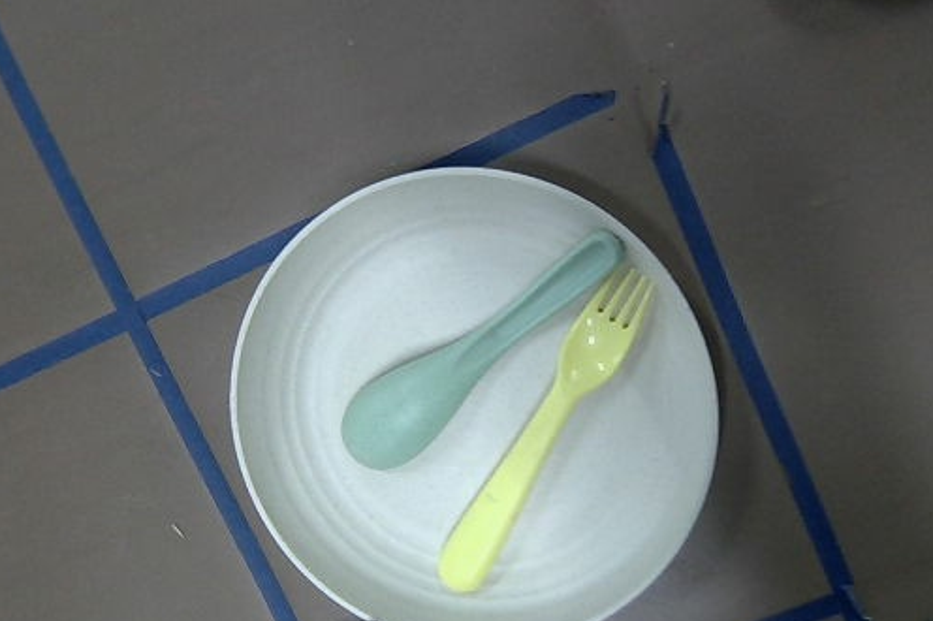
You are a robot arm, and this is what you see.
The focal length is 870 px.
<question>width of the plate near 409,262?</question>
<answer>20.2 cm.</answer>
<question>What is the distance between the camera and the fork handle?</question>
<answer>36.7 cm.</answer>
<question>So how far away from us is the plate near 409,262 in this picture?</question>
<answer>35.6 cm.</answer>
